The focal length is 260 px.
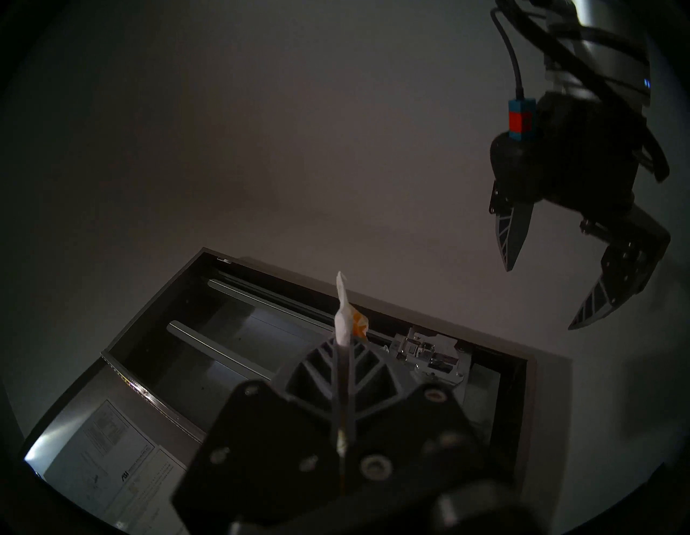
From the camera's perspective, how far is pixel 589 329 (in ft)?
1.399

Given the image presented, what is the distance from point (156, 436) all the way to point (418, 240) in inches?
24.31

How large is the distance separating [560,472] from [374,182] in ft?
2.055

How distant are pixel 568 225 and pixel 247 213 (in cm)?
79.7

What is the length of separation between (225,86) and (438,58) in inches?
19.55

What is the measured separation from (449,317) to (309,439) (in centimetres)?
46.3

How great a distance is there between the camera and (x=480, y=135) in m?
0.451

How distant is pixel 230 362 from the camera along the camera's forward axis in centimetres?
40.7

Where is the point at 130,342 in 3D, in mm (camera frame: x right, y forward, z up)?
(-392, 425, -135)

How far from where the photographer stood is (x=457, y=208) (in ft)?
1.814

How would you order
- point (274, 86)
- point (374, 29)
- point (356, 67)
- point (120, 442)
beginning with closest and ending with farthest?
point (120, 442), point (374, 29), point (356, 67), point (274, 86)

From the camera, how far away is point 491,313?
0.472 meters

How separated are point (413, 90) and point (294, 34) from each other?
0.270m

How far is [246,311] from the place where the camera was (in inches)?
22.35

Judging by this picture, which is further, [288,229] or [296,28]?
[288,229]

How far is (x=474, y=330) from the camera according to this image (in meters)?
0.452

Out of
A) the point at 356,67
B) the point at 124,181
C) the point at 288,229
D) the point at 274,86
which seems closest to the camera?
the point at 356,67

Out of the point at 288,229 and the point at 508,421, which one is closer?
the point at 508,421

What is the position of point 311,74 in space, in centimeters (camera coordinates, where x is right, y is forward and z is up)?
(-6.8, 49.7, 39.8)

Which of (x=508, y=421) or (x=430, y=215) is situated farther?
(x=430, y=215)

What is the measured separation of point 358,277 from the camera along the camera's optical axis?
0.552m

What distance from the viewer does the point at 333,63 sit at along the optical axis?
469 mm

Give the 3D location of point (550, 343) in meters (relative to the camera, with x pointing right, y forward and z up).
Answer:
(0.367, 0.420, -0.134)
